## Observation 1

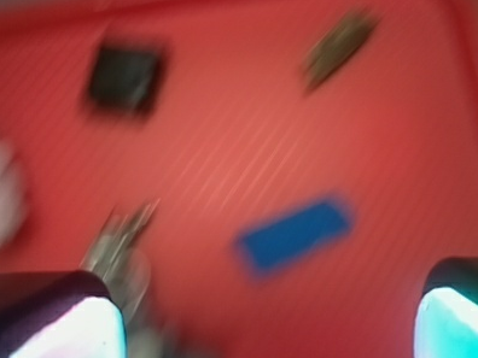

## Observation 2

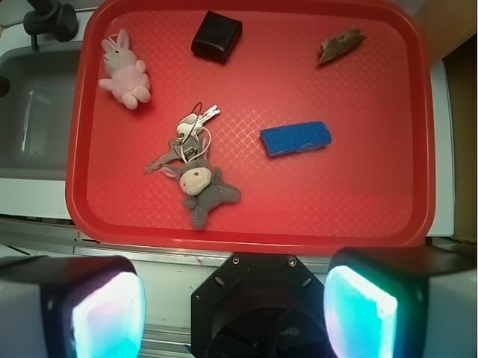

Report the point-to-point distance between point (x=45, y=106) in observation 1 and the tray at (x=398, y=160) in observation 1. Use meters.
0.239 m

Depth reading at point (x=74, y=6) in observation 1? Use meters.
0.265 m

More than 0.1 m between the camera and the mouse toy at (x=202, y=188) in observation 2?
Yes

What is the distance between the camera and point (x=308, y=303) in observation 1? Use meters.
0.249 m

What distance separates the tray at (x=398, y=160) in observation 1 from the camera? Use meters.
0.261 m

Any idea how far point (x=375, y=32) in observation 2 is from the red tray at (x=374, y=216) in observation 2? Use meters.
0.225 m

